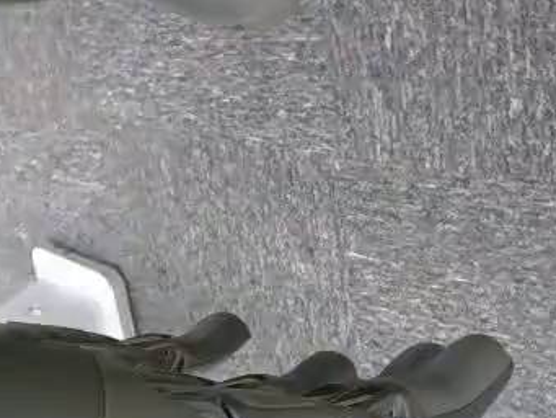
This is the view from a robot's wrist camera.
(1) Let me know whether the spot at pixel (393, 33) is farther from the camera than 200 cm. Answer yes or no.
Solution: No.
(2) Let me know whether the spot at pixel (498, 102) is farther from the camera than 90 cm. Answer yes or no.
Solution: No.
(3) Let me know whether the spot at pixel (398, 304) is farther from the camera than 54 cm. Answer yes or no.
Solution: Yes.
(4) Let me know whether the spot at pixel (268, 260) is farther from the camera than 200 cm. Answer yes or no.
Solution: No.
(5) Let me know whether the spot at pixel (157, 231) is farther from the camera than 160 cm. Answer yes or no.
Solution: No.
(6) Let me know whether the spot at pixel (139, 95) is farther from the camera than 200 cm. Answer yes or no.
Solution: No.
